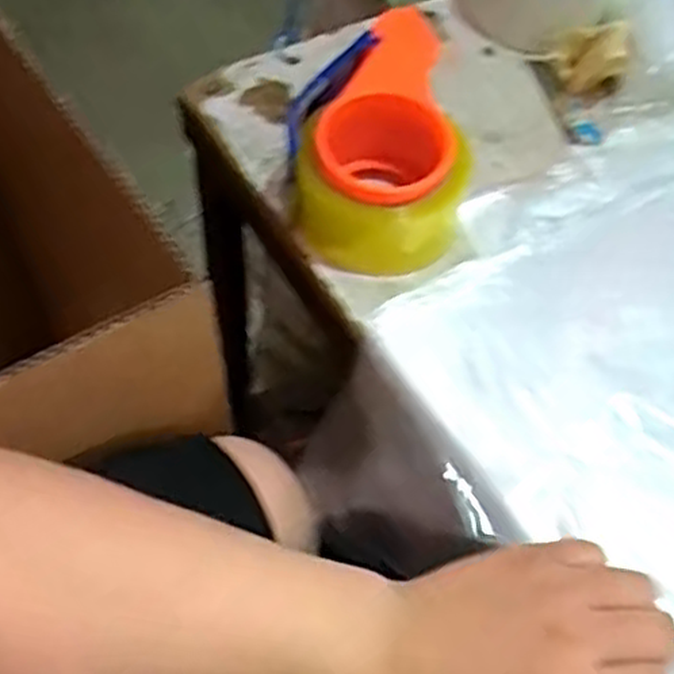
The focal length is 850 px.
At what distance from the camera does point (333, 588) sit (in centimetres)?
35.6

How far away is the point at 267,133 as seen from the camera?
0.597 m

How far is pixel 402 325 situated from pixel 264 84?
0.757 ft

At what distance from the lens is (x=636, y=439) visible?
1.453ft

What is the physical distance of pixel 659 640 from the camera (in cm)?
36.1

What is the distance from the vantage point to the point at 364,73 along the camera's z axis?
1.696ft

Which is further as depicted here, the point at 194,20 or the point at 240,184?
the point at 194,20

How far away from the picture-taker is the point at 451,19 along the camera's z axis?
26.25 inches

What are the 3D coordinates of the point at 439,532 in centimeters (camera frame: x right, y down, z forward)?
(5.3, 10.2, 44.0)

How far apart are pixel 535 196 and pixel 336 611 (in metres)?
0.315

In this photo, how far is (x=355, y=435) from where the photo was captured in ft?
1.577

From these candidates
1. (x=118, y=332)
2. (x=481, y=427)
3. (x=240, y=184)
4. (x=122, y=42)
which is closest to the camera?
(x=118, y=332)

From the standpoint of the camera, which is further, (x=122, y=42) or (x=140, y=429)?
(x=122, y=42)

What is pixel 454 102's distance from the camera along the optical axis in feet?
2.039

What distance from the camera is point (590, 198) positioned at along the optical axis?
552mm

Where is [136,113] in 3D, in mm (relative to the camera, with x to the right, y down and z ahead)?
(-366, -407, 1577)

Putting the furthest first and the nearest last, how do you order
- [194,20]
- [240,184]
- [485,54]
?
[194,20], [485,54], [240,184]

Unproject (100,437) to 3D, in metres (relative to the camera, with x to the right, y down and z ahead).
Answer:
(-0.124, 0.053, 0.448)

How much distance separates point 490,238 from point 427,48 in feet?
0.412

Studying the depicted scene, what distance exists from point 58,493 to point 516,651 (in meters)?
0.200

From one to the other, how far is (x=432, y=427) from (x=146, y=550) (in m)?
0.198

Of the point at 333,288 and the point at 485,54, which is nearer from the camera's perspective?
the point at 333,288

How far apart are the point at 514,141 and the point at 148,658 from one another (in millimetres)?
419
